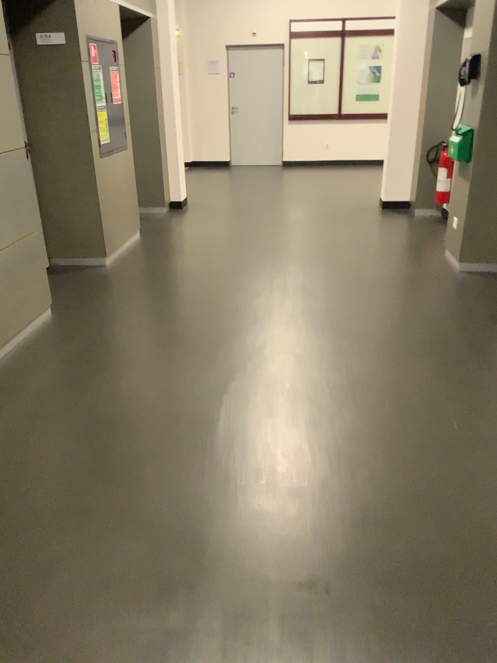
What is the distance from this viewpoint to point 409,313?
364 centimetres

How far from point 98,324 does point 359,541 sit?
231 centimetres

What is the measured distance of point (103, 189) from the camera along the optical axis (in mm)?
4613

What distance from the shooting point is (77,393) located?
9.10 ft

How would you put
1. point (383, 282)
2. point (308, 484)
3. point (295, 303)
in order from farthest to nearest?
point (383, 282), point (295, 303), point (308, 484)

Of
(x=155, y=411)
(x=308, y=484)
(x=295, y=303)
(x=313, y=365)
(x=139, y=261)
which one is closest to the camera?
(x=308, y=484)

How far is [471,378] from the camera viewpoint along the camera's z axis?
9.39 ft

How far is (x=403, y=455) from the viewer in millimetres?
2283

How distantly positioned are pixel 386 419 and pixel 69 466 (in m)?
1.40

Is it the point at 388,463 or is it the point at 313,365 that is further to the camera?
the point at 313,365

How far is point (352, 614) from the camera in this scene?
160 centimetres

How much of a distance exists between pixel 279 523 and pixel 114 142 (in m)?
3.94

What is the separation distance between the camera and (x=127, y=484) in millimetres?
2141

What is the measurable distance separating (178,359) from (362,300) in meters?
1.47

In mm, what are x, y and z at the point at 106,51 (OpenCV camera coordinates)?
(-1170, -2255, 4543)

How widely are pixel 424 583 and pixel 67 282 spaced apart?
3535mm

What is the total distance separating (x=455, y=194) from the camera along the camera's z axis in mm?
4535

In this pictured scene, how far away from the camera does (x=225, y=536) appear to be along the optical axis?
1879 millimetres

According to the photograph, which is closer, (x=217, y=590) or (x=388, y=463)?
(x=217, y=590)

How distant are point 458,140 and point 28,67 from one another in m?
3.39

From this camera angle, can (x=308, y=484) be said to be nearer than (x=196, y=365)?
Yes

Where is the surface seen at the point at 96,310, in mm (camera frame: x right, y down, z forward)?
(-1048, -93, 3791)

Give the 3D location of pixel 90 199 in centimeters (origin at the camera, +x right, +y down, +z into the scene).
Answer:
(-128, -102, 448)
